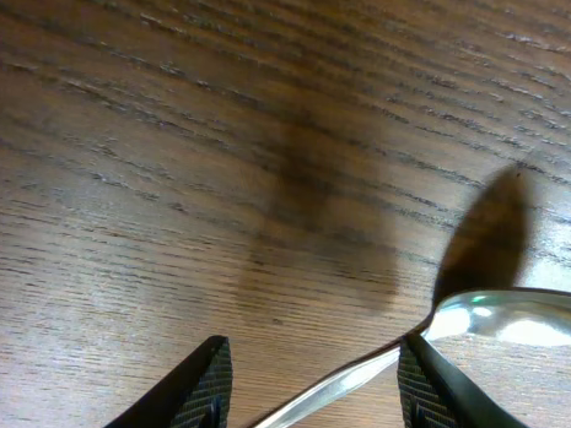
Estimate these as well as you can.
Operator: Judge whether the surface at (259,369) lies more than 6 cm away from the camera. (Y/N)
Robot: Y
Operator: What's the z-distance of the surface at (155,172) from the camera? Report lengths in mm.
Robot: roughly 78 mm
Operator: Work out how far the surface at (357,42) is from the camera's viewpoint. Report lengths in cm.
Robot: roughly 6.2 cm
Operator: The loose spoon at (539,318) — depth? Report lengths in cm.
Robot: roughly 9.7 cm
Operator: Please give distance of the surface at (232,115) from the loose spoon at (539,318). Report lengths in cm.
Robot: roughly 9.0 cm
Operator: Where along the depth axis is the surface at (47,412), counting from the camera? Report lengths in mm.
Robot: roughly 135 mm
